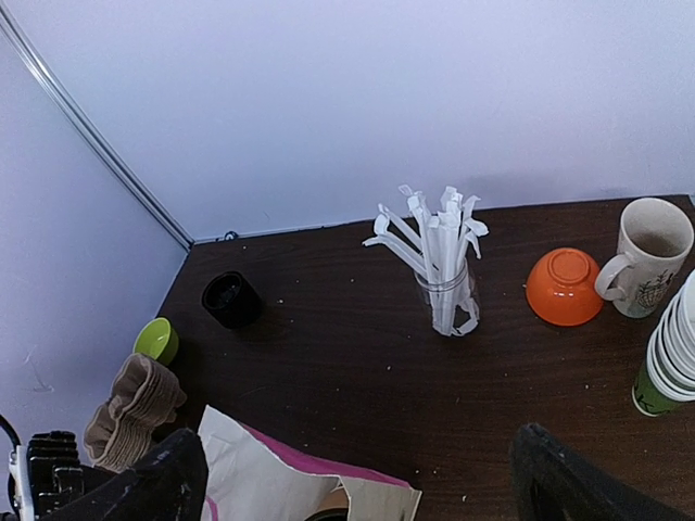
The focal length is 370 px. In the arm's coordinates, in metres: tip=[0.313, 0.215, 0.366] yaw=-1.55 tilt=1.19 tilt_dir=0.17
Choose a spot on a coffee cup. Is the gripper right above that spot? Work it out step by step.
Coffee cup: pixel (655, 238)
Spot straight below the gripper: (473, 506)
Gap right in the picture ≈ 0.283 m
Gap up in the picture ≈ 0.214 m
Picture right, in the arm's axes = (cos(yaw), sin(yaw)) = (cos(-1.55), sin(-1.55)) = (0.021, -1.000)
Picture up, in the arm's axes = (-sin(yaw), cos(yaw)) = (1.000, 0.021)
Move = gap right × picture right + gap up × picture up = 0.283 × (0.021, -1.000) + 0.214 × (1.000, 0.021) = (0.220, -0.279) m
Goal = tip + move = (0.313, 0.215) + (0.220, -0.279) = (0.533, -0.064) m
Length of the move = √(0.220² + (-0.279)²) = 0.355 m
Lined up (within 0.02 m)? 0.355 ≥ 0.02, so no
